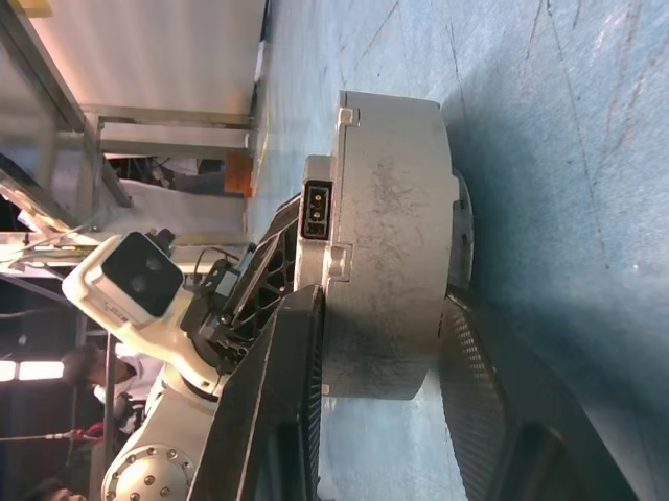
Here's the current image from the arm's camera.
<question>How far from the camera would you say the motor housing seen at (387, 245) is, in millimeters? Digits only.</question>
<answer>90</answer>
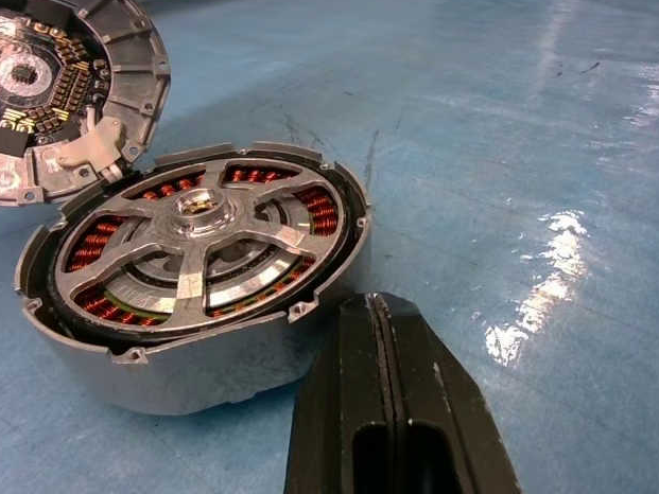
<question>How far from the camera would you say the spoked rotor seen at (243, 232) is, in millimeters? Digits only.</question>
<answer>116</answer>
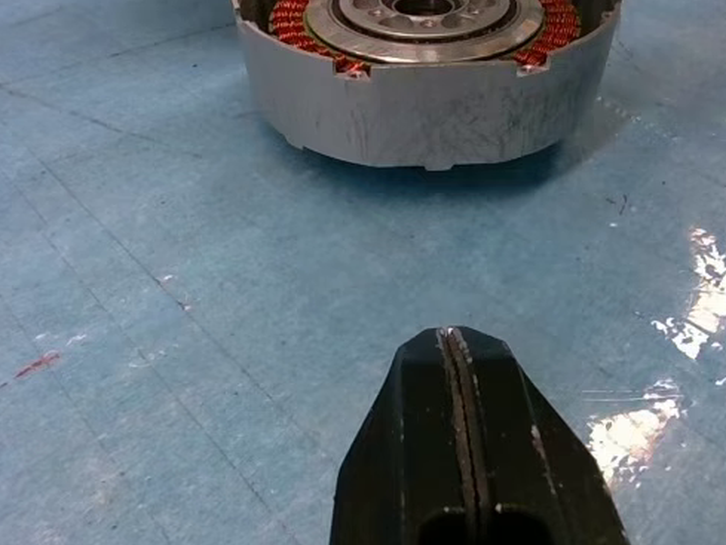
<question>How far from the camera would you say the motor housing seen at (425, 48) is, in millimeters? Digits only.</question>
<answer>134</answer>
